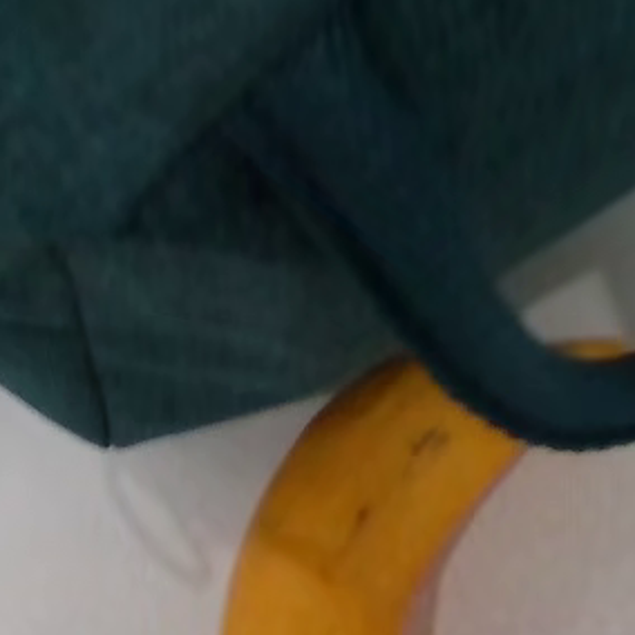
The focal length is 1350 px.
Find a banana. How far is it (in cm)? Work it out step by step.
Pixel: (349, 535)
Edges: (269, 488), (430, 580)
Size in pixels = √((430 − 269)² + (580 − 488)²) = 185 px
Real size ≈ 3.7 cm
Distance = focal length × real size ÷ size in pixels = 1350 × 3.7 ÷ 185 = 27.0 cm
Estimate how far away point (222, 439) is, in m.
0.312
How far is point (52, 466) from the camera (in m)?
0.315
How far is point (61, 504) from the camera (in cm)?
31.2
